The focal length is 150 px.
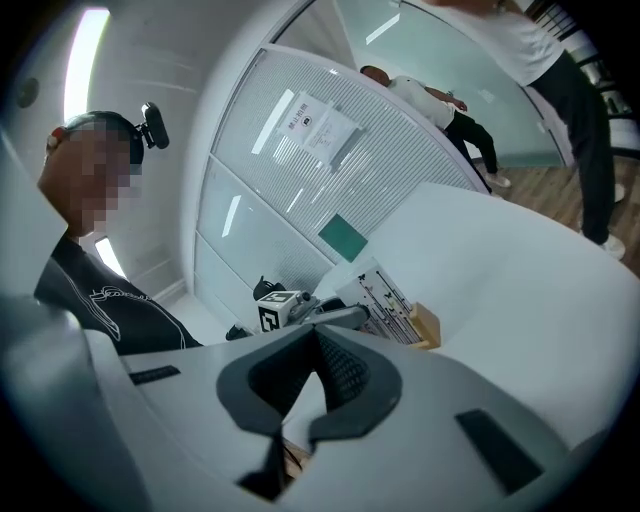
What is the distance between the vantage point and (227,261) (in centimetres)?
177.6

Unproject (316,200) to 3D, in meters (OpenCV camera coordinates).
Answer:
(-0.011, -0.371, 1.045)

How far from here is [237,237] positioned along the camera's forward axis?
1.516m

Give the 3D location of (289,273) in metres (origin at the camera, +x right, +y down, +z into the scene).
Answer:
(-0.277, 0.203, 1.446)

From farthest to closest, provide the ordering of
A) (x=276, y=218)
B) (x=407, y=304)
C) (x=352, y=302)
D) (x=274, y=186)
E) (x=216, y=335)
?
(x=216, y=335) > (x=276, y=218) > (x=274, y=186) > (x=352, y=302) > (x=407, y=304)

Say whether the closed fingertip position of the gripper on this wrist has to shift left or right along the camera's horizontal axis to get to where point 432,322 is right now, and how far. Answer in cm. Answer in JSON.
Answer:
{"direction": "right", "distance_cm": 15.4}

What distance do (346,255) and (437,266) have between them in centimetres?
60.6

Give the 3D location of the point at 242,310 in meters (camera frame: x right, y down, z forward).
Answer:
(-1.211, 0.930, 2.198)

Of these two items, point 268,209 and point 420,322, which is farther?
point 268,209

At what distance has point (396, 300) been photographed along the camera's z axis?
6.94 inches

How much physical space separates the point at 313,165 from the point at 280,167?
0.266 meters

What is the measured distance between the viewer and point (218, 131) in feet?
3.419

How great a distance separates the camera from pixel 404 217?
0.621 metres

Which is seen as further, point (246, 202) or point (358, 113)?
point (246, 202)

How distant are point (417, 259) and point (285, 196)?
1.027m

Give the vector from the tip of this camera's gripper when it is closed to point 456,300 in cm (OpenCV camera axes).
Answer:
(21.3, 1.8, 6.7)

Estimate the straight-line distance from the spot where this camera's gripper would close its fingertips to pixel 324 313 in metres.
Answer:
0.124

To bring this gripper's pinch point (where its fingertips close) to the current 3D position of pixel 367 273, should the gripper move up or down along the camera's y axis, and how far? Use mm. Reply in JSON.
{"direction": "up", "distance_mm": 26}

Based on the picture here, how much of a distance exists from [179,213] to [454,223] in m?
2.995

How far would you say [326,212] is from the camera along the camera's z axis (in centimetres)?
105.7

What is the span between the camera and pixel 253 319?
7.180 feet

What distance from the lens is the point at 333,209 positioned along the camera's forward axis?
3.377 ft

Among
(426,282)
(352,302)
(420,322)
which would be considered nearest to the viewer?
(420,322)

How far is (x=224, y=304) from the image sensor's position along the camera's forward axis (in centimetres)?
240.0

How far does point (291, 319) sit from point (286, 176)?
1.067 m

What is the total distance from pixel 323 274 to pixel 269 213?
701mm

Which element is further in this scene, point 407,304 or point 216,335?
point 216,335
